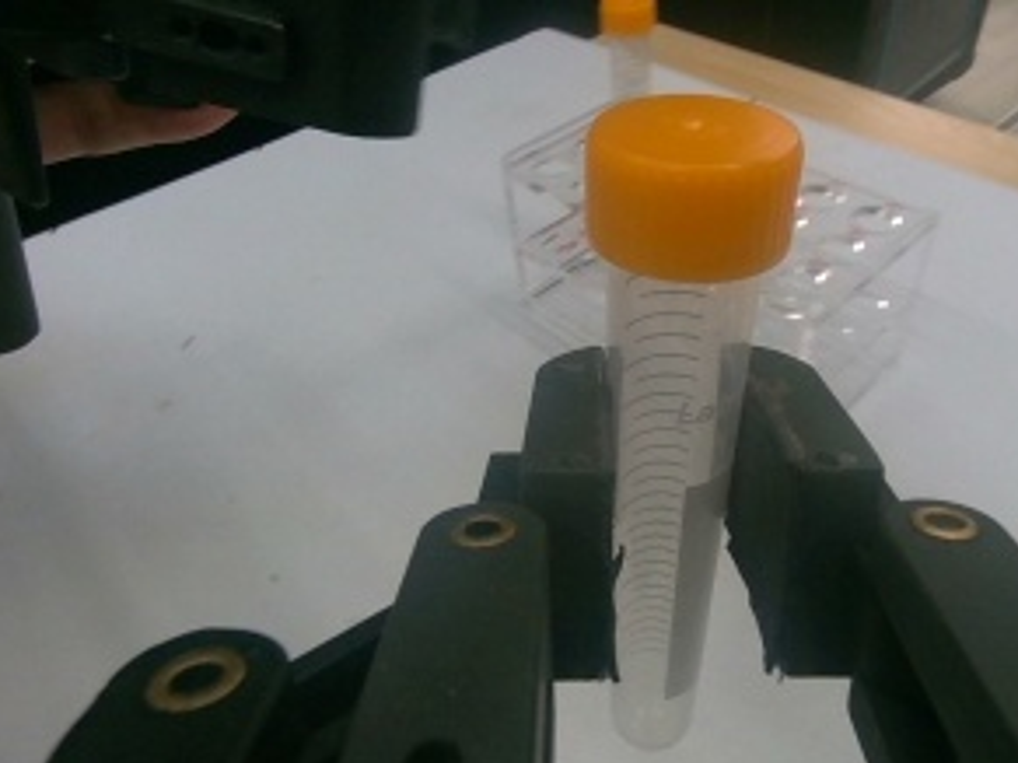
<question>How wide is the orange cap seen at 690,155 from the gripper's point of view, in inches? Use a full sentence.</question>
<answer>The orange cap seen at 690,155 is approximately 0.7 in in width.</answer>
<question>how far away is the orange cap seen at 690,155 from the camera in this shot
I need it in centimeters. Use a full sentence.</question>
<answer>The estimated depth of the orange cap seen at 690,155 from the camera is 6.0 cm.</answer>
